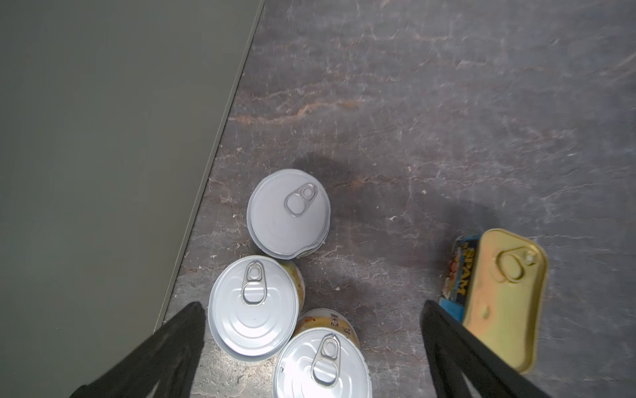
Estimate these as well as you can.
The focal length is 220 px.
Compute the depth of the rectangular tin at <499, 292> in camera coordinates. Give it in m.
=> About 0.186 m from the camera.
Depth to the point at <331, 254>, please. Give it in m.
=> Depth: 0.245 m.
Tell me the distance between the rectangular tin at <499, 292> and the floor at <413, 103>. Give it in m.
=> Looks like 0.208 m.
From the camera, how far is the floor at <413, 103> (m)?
=> I'd say 0.283 m.
hey which is further back, the point at <174, 158> or the point at <109, 57>
=> The point at <174, 158> is the farther one.
